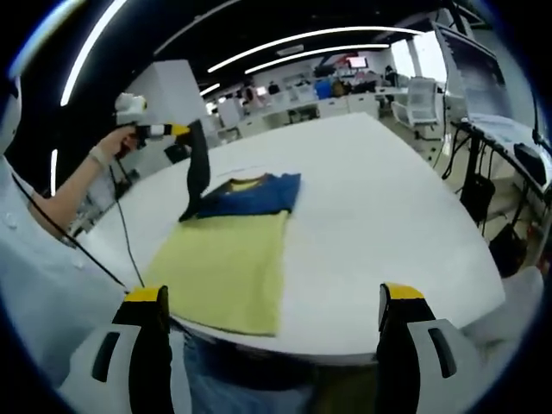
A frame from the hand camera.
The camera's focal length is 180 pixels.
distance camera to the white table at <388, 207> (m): 0.298
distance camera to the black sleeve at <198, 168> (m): 0.414
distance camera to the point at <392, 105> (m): 1.546
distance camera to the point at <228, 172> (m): 0.732
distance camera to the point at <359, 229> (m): 0.285
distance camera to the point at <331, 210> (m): 0.349
